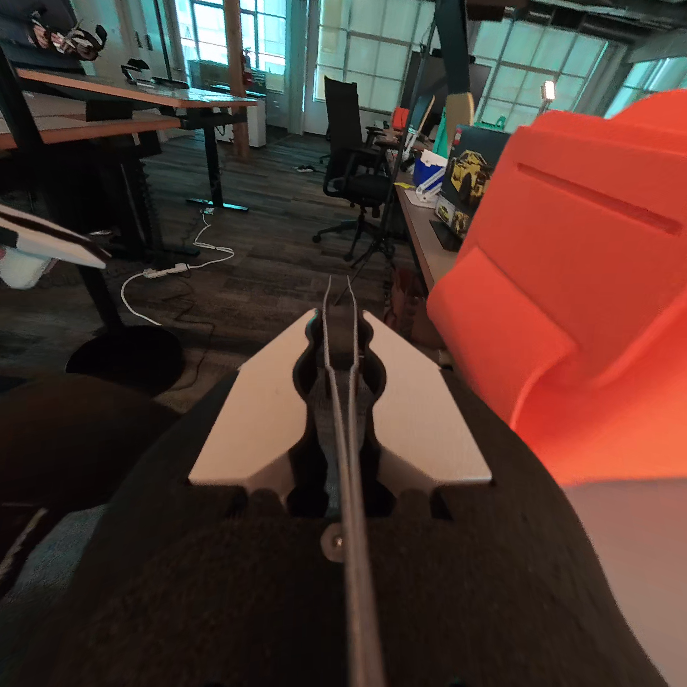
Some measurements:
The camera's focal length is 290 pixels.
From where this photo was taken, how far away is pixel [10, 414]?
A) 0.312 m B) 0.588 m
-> A
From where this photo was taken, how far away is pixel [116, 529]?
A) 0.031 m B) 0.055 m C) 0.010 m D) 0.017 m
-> B
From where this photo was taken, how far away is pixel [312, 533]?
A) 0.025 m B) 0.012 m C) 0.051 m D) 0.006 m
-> C
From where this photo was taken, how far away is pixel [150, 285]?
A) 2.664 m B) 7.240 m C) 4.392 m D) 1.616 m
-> D
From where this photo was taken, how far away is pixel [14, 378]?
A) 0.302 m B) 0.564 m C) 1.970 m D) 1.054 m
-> D
